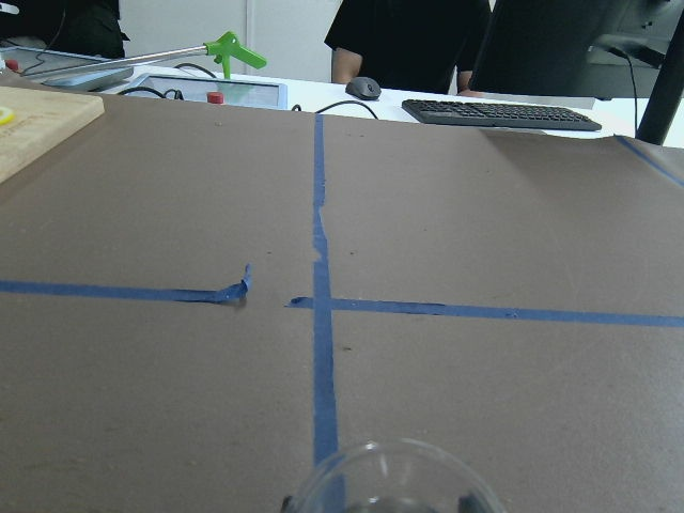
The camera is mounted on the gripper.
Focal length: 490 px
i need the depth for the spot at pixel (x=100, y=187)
The depth is 37.9 centimeters.
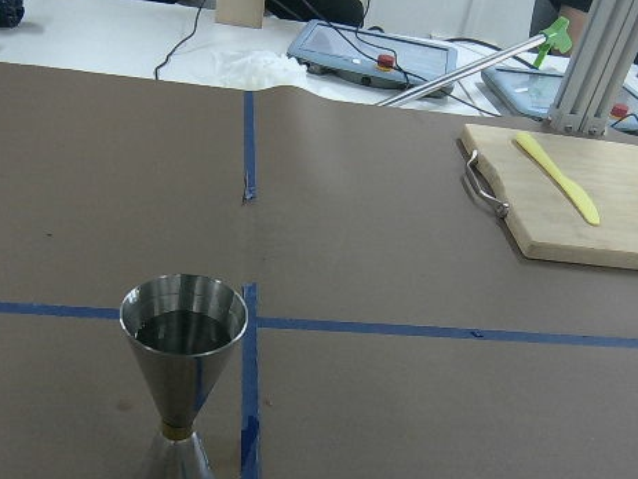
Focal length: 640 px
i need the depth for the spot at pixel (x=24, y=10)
The depth is 109.7 centimeters.
